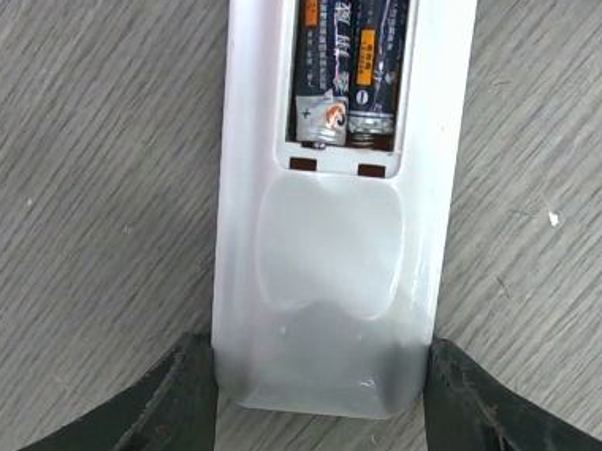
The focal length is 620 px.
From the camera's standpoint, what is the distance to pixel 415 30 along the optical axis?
12.1 cm

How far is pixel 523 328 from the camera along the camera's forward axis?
14.7 centimetres

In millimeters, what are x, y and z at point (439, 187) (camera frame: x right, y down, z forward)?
(28, -8, 126)

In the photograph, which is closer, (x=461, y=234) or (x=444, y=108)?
(x=444, y=108)

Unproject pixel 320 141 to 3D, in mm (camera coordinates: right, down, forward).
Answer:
(4, -16, 125)

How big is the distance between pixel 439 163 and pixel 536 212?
3.4 centimetres

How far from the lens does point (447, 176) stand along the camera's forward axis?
126 mm

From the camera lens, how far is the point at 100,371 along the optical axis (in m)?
0.154

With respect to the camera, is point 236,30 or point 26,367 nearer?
point 236,30

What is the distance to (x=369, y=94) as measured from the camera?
0.405ft

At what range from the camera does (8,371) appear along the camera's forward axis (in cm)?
15.6

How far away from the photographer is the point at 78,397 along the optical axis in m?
0.156

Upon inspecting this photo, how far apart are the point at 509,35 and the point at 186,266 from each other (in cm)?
9.0

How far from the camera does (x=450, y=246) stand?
0.145 metres

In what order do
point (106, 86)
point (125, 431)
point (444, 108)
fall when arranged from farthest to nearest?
point (106, 86), point (444, 108), point (125, 431)

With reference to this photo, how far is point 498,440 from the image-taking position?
0.265ft

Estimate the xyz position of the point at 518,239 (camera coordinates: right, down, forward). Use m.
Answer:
(0.051, 0.003, 0.144)

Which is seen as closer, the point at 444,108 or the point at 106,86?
the point at 444,108

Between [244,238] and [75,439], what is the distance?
54 millimetres

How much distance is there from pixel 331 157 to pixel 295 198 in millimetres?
11

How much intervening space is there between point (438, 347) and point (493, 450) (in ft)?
0.167

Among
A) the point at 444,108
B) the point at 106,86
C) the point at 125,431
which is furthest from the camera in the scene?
the point at 106,86
